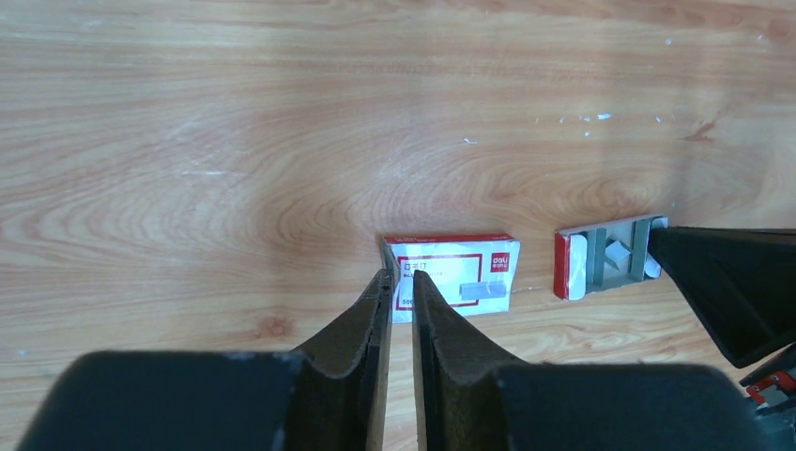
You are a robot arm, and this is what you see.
In this image, the sleeve at (451, 272) sits on the gripper's right.
